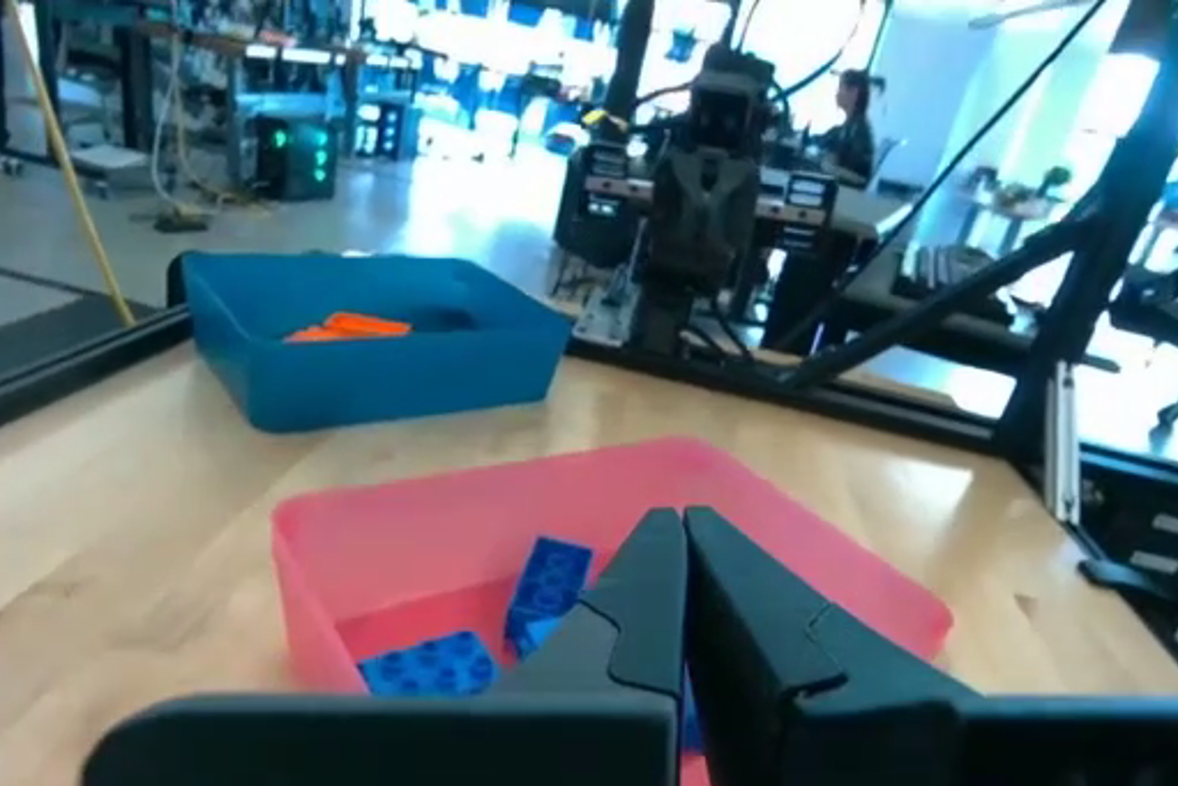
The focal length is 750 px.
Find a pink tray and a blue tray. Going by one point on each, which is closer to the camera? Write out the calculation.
Pink tray: pixel (402, 554), depth ≈ 35.7 cm
Blue tray: pixel (473, 360), depth ≈ 55.0 cm
Compare the depths: 35.7 < 55.0
Closer to the camera: pink tray
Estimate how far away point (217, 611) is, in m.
0.334
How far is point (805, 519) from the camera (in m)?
0.395
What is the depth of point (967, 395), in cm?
89.3
